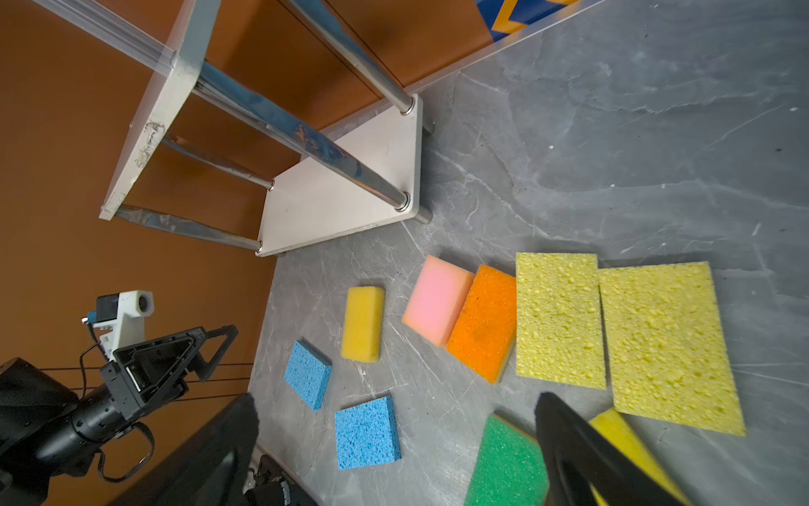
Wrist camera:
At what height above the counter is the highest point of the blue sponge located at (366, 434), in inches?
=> 0.6 inches
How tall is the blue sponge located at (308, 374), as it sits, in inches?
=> 0.7 inches
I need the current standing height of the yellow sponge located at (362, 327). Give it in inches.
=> 1.1 inches
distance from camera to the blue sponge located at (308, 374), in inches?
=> 21.3 inches
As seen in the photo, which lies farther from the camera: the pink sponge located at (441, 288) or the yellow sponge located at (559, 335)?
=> the pink sponge
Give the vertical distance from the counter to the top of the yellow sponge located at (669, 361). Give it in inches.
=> 0.7 inches
